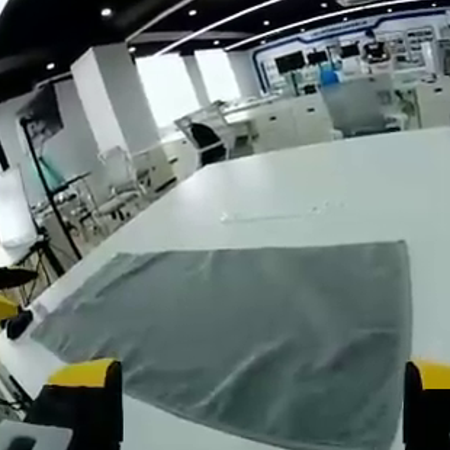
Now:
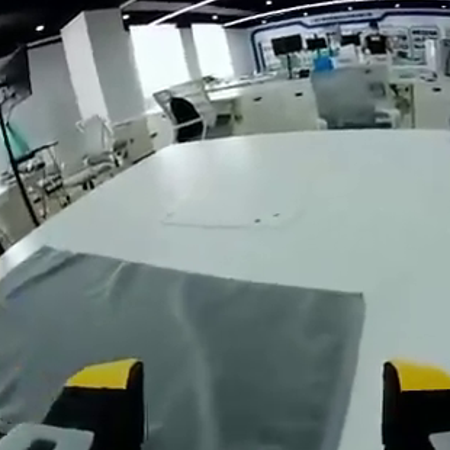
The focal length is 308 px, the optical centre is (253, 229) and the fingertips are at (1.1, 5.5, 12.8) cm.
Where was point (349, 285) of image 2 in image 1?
[394, 238]
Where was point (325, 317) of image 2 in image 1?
[383, 258]
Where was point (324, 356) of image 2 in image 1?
[388, 282]
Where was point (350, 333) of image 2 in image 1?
[402, 267]
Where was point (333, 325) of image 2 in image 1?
[389, 262]
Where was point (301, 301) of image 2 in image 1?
[364, 251]
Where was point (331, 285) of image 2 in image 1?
[381, 239]
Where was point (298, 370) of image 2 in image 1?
[372, 293]
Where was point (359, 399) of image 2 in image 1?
[418, 318]
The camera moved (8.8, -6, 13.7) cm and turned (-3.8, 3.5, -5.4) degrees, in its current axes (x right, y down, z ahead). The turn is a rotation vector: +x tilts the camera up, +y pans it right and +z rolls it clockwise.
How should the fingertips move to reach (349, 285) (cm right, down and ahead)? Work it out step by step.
In image 1: (394, 238)
Lens distortion: noticeable, but triangulation still works here
Corrected for the turn = (394, 238) rotated by (3.8, -3.5, 5.4) degrees = (371, 230)
Shift in y = 230 − 285 = -55 px
Pixels from centre = 230 − 229 = 1 px
Depth = (focal length × move down − pixels from centre × move ahead) ÷ shift = (308 × (-6) − 1 × 13.7) ÷ (-55) = (-1848 − 13.7) ÷ (-55) = -1861.7 ÷ (-55) = 33.8 cm
Right of the camera ≈ 11.0 cm
Down from the camera ≈ 6.4 cm
From the fingertips = (right, down, depth) − fingertips = (11.0, 6.4, 33.8) − (1.1, 5.5, 12.8) = (9.9, 0.9, 21.0) cm
If I closed now, would that point be between the fingertips? no
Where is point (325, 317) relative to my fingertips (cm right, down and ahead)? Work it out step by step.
In image 1: (383, 258)
Lens distortion: small
Corrected for the turn = (383, 258) rotated by (3.8, -3.5, 5.4) degrees = (359, 248)
Shift in y = 248 − 317 = -69 px
Pixels from centre = 248 − 229 = 19 px
Depth = (focal length × move down − pixels from centre × move ahead) ÷ shift = (308 × (-6) − 19 × 13.7) ÷ (-69) = (-1848 − 260.3) ÷ (-69) = -2108.3 ÷ (-69) = 30.6 cm
Right of the camera ≈ 7.5 cm
Down from the camera ≈ 9.1 cm
From the fingertips = (right, down, depth) − fingertips = (7.5, 9.1, 30.6) − (1.1, 5.5, 12.8) = (6.4, 3.6, 17.8) cm
If I closed now, would that point be between the fingertips? no
